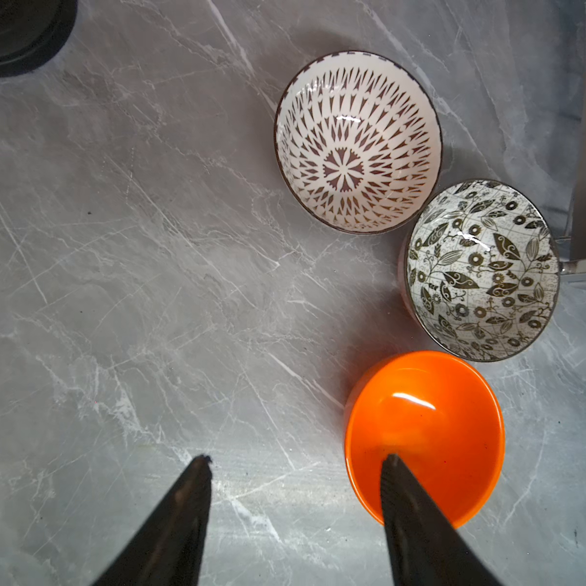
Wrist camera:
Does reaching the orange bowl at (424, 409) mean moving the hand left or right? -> right
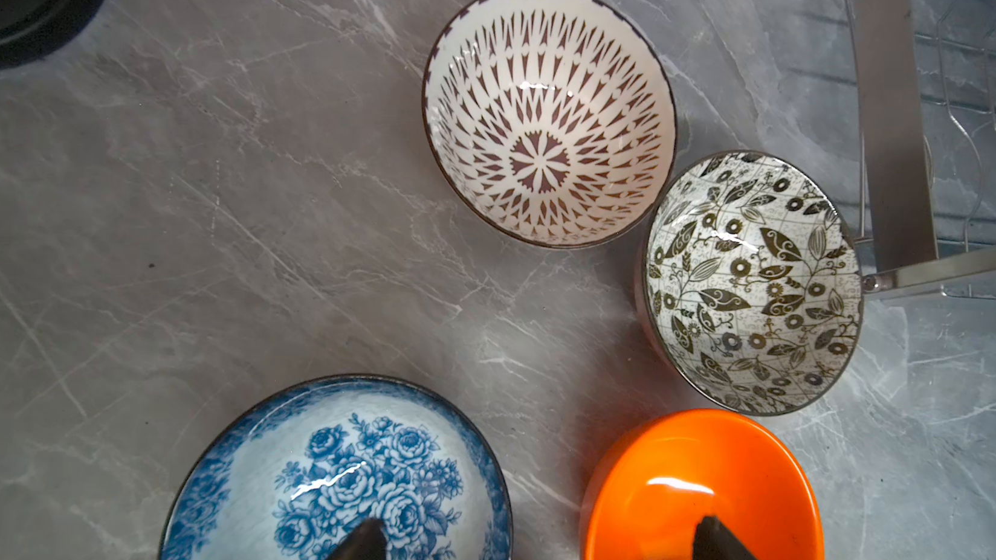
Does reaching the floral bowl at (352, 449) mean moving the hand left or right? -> left
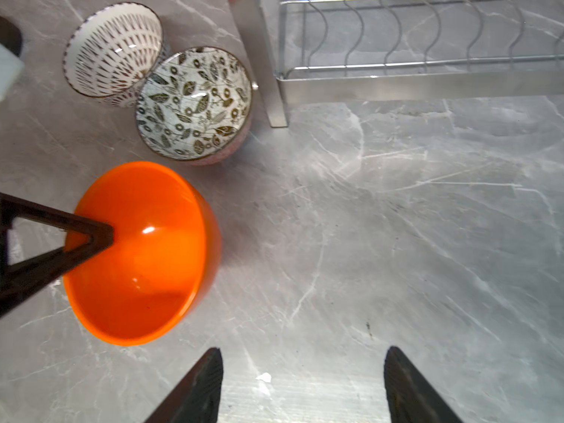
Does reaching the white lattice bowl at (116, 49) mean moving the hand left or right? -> left
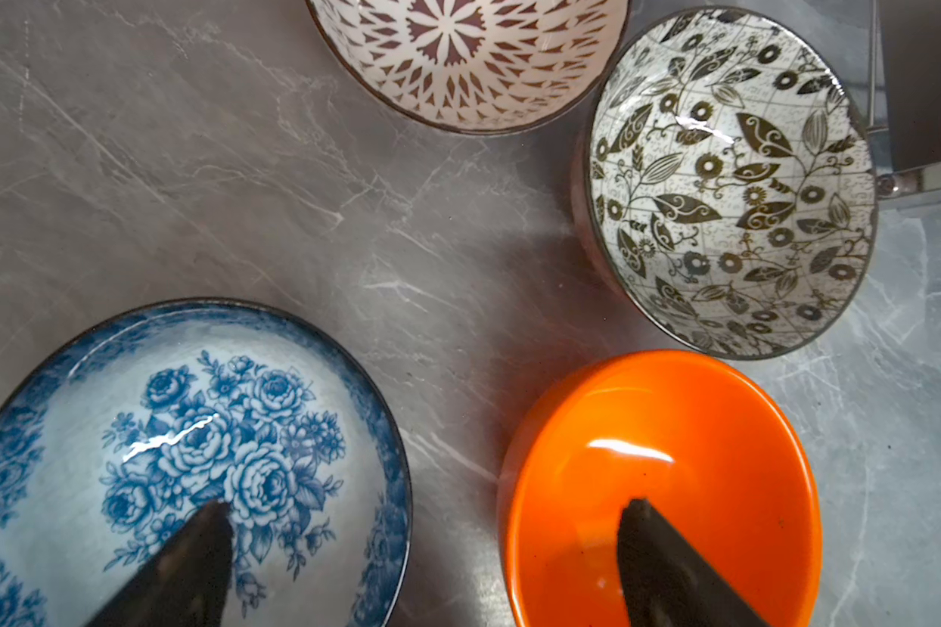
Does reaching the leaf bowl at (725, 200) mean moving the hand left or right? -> right
